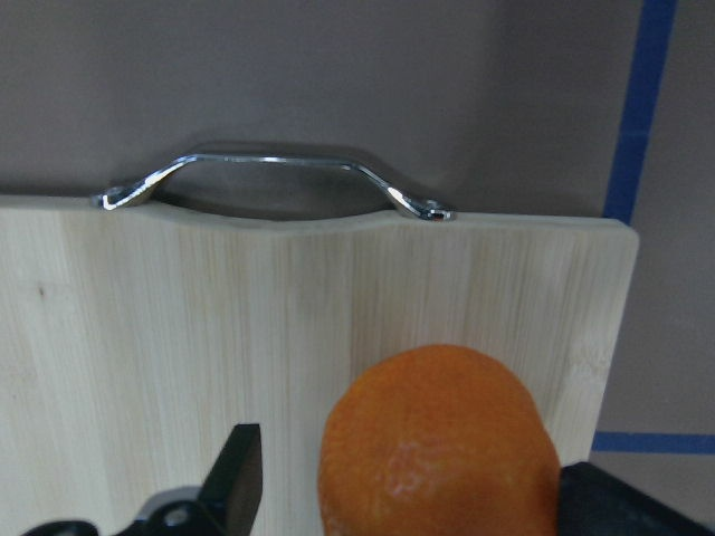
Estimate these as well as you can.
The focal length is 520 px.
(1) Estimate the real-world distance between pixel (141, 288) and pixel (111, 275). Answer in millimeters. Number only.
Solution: 11
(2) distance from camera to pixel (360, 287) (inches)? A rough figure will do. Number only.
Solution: 7
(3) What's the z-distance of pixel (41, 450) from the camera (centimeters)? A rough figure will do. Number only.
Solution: 21
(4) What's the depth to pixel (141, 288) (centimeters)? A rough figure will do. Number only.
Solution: 18
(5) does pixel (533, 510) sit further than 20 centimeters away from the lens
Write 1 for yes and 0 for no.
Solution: 0
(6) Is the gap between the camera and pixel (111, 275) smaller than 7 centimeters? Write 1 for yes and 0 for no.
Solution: 0
